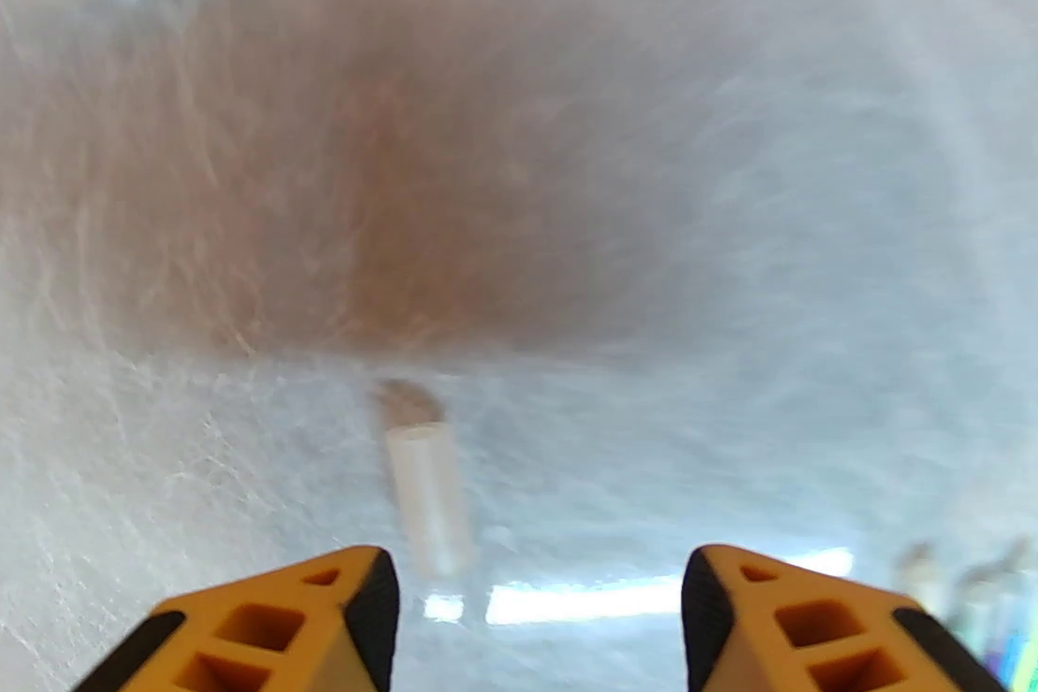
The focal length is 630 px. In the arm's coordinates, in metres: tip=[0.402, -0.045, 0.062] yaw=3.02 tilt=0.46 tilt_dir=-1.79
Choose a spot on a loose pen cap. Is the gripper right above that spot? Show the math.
Loose pen cap: pixel (429, 500)
Spot straight below the gripper: (481, 445)
Gap right in the image ≈ -0.013 m
Gap up in the image ≈ -0.016 m
Image right, in the arm's axes = (cos(yaw), sin(yaw)) = (cos(3.02), sin(3.02)) = (-0.993, 0.121)
Image up, in the arm's axes = (-sin(yaw), cos(yaw)) = (-0.121, -0.993)
Move = gap right × image right + gap up × image up = -0.013 × (-0.993, 0.121) + (-0.016) × (-0.121, -0.993) = (0.015, 0.014) m
Target = tip + move = (0.402, -0.045) + (0.015, 0.014) = (0.417, -0.031) m
Length of the move = √(0.015² + 0.014²) = 0.021 m
Lined up (within 0.02 m)? 0.021 ≥ 0.02, so no
